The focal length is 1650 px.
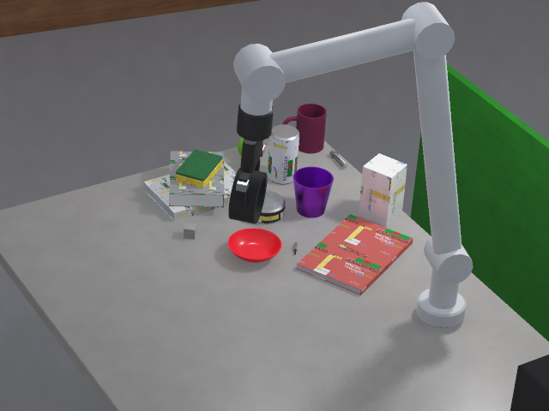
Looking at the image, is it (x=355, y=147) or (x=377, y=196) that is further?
(x=355, y=147)

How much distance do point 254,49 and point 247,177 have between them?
0.233m

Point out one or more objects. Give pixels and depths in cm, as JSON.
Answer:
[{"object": "box", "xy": [383, 189], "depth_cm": 353.3}]

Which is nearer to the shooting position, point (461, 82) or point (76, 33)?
point (461, 82)

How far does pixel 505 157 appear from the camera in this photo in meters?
3.841

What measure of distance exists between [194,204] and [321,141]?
0.397 m

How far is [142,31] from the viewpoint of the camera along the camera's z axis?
6.106 metres

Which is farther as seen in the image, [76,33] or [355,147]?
[76,33]

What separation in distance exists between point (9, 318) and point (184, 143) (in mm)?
1070

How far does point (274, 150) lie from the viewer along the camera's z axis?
3.648 meters

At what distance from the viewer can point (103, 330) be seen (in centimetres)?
323.1

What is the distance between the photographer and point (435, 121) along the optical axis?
3.022m

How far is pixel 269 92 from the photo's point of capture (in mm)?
2864

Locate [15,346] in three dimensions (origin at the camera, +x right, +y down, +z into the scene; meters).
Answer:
(-0.716, 0.389, 4.558)

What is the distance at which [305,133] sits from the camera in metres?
3.779

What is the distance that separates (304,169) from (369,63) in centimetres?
244.8

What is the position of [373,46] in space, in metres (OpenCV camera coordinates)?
(0.173, -0.278, 2.892)

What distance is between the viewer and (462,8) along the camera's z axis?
639.3 cm
